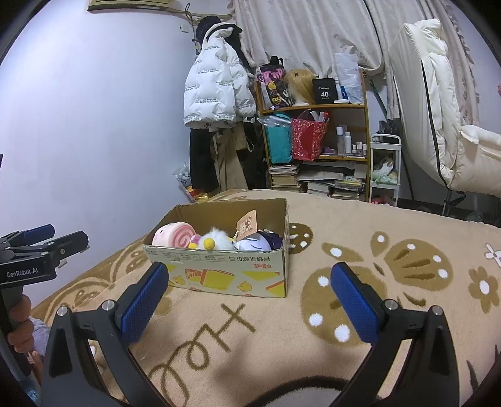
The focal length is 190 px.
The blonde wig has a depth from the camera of 990 millimeters.
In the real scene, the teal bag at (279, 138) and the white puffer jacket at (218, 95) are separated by 460 millimeters, point to point.
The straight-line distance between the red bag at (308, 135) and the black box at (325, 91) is 303 millimeters.
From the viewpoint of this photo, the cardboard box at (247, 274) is 273 millimeters away.
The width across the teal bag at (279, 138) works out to 157 millimeters.
